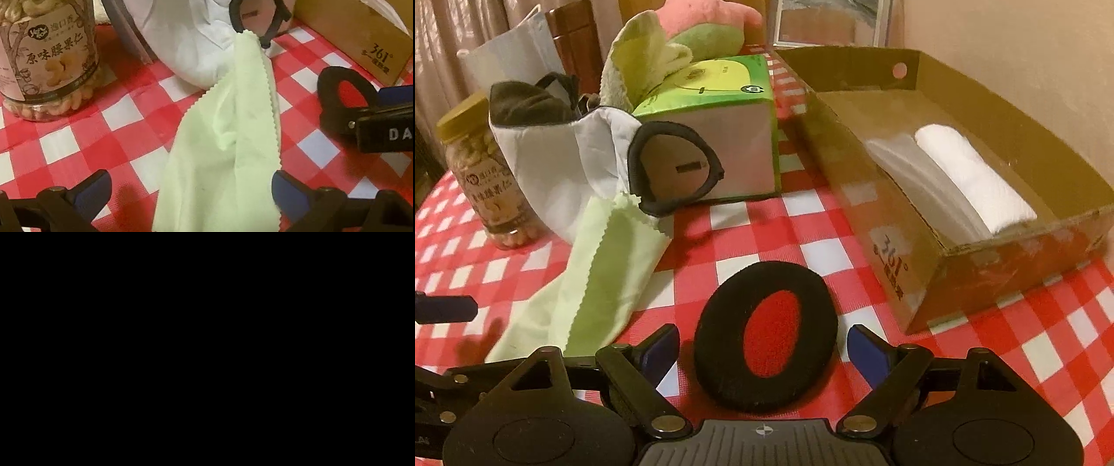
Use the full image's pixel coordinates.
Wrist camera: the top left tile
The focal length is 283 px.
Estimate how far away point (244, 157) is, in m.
0.17
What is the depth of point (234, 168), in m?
0.17
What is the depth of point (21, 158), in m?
0.18
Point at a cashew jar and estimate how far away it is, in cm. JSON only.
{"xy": [37, 25], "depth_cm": 15.4}
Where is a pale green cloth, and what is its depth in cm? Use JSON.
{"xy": [230, 153], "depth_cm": 18.4}
